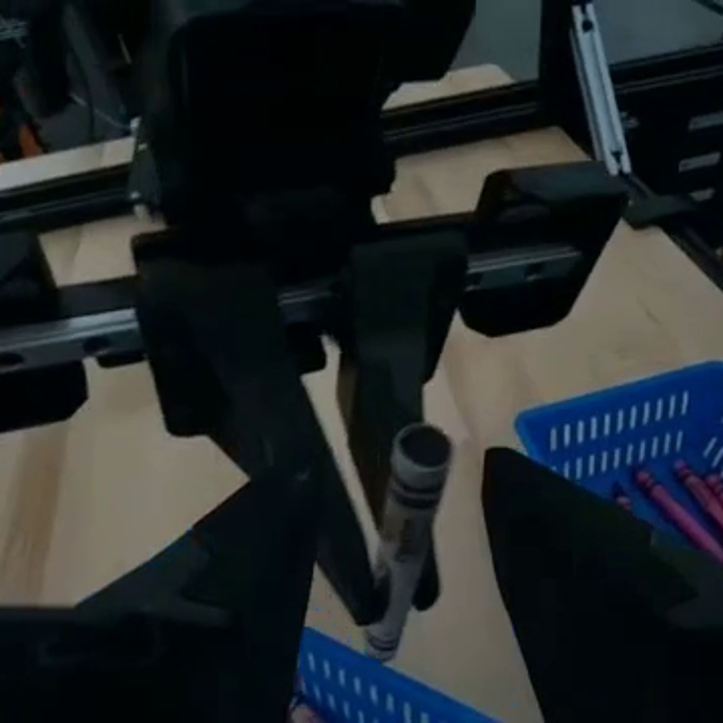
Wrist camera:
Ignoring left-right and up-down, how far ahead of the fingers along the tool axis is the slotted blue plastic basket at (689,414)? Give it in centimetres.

20.4 cm.

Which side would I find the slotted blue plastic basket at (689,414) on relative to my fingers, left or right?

Right.

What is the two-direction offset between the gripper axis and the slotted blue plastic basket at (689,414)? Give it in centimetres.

16.1 cm right, 7.9 cm down.

